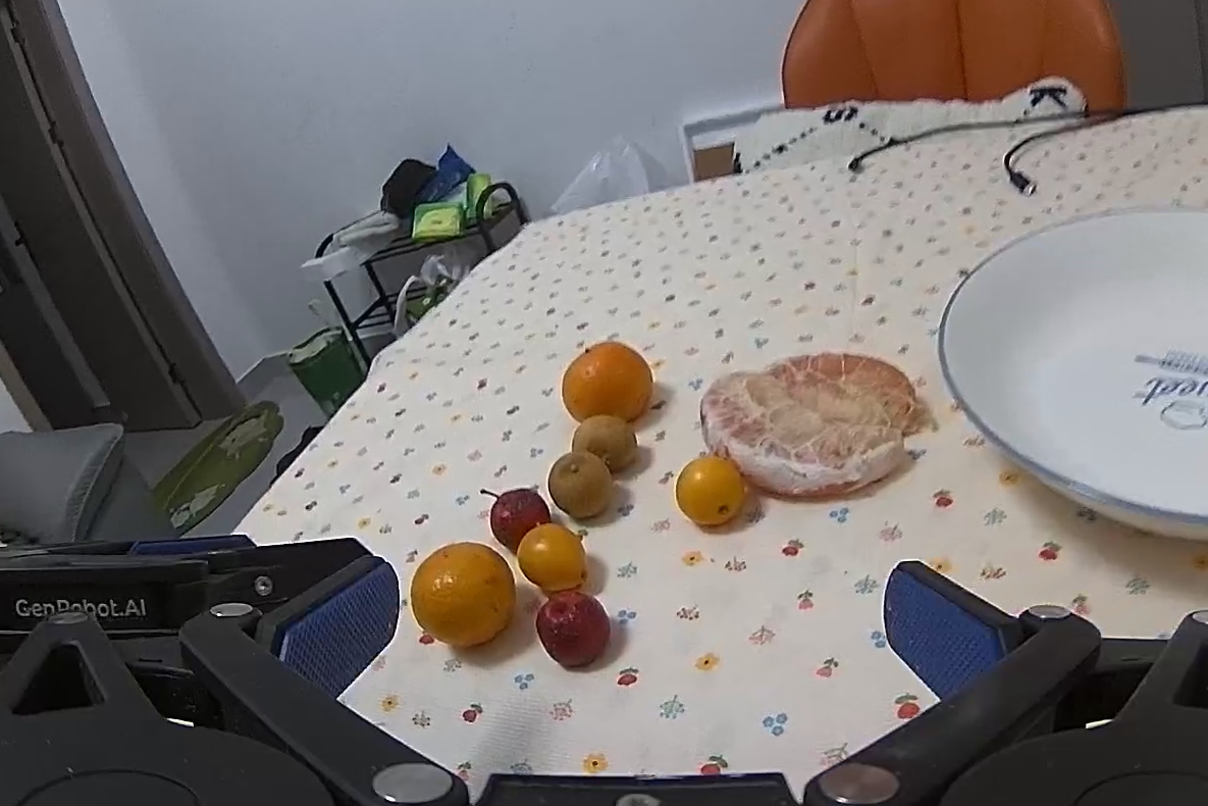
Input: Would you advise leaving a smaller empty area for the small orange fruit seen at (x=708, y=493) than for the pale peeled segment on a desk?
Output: yes
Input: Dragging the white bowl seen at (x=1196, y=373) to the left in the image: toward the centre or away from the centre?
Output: toward the centre
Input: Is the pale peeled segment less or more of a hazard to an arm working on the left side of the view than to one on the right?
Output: less
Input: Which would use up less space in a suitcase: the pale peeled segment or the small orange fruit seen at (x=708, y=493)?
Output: the small orange fruit
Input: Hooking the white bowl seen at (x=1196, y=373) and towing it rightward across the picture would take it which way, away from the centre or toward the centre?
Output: away from the centre
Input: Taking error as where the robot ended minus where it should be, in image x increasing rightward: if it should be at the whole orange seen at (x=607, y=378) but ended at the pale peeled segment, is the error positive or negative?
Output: positive
